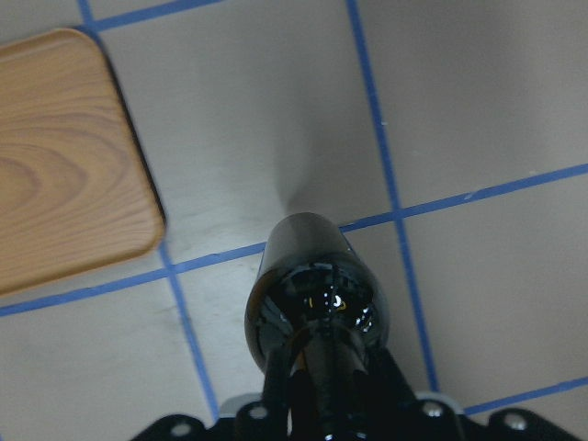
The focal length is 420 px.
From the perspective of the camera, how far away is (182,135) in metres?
0.415

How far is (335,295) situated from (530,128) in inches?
13.52

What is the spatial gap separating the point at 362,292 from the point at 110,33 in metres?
0.354

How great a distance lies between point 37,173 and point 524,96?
48.5cm

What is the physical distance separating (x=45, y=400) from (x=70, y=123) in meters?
0.299

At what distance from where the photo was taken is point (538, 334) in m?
0.466

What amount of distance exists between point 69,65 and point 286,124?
21.0 cm

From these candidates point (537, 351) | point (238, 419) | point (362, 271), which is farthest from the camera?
point (537, 351)

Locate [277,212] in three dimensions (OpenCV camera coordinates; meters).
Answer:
(-0.021, -0.007, 0.432)

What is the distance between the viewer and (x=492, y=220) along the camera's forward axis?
0.441 m

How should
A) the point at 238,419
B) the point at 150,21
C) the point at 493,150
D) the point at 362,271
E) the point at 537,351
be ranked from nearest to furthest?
the point at 238,419, the point at 362,271, the point at 150,21, the point at 493,150, the point at 537,351

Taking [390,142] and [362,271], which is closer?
[362,271]

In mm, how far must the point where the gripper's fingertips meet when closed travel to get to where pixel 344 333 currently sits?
18

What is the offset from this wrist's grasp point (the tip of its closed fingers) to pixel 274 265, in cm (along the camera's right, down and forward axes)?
(-2.4, -3.6, 4.8)

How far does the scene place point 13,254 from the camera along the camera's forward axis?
42.8 centimetres

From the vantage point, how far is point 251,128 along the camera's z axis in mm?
416

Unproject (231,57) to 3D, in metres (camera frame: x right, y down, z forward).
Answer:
(-0.063, -0.154, 0.404)

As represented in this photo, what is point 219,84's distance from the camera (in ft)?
1.338

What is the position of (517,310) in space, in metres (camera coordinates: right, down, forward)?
(0.238, 0.098, 0.460)

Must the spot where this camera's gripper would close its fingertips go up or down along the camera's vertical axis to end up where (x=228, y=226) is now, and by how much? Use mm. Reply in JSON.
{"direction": "up", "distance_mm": 52}

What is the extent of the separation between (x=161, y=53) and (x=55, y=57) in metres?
0.098

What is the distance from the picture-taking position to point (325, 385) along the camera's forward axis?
0.436 feet

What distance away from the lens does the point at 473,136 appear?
0.425m

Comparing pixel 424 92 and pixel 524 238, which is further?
pixel 524 238

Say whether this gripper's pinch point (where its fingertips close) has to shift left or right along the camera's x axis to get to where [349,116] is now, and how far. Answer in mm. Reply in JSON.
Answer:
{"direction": "right", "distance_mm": 39}

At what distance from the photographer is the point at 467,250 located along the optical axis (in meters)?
0.446

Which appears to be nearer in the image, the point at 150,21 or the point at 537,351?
the point at 150,21
